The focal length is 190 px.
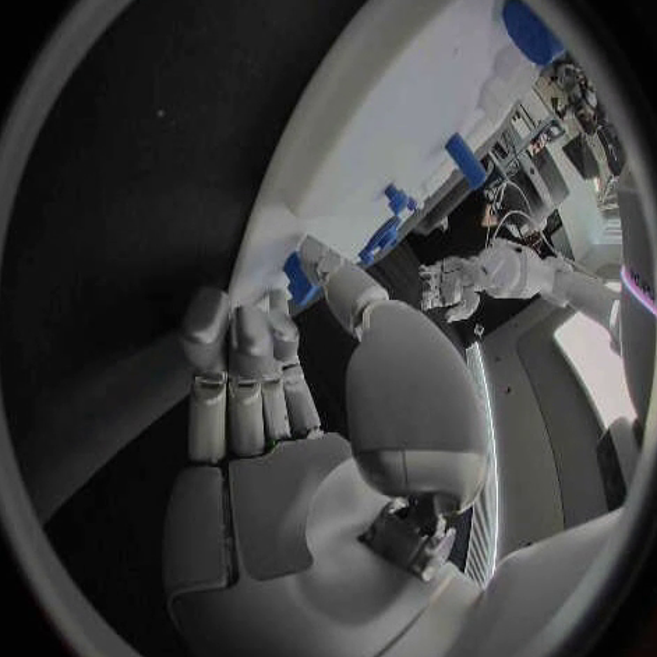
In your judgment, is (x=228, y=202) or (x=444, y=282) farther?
(x=444, y=282)

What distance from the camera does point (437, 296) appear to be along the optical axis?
42.9 centimetres

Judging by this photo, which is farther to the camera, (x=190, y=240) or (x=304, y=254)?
(x=304, y=254)

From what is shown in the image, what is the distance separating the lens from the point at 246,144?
1.89 inches

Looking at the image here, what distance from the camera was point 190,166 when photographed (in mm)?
39

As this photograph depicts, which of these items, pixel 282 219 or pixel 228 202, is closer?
pixel 228 202

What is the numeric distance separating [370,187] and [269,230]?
5.8 centimetres

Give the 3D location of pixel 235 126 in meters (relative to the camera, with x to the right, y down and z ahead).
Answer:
(-0.028, -0.049, 0.040)

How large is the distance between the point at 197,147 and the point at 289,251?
0.088 m

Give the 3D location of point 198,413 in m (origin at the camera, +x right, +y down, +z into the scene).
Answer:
(-0.057, 0.030, 0.068)

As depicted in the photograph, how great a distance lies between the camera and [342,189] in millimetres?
75

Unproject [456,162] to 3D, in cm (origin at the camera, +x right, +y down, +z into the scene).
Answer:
(9.9, -10.2, 10.4)

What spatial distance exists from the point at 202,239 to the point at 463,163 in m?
0.174

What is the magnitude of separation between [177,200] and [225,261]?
0.152ft

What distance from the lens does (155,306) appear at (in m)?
0.067

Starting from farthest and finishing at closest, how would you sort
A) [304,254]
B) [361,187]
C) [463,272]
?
1. [463,272]
2. [304,254]
3. [361,187]

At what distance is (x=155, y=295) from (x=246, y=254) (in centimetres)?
4.9

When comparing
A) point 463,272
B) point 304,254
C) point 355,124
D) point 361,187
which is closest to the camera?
point 355,124

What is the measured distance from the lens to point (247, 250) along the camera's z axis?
0.089 m

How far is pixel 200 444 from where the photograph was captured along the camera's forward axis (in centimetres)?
6.5

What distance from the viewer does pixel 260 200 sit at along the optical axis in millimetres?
71

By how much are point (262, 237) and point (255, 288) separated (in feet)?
0.150

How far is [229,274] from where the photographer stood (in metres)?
0.102
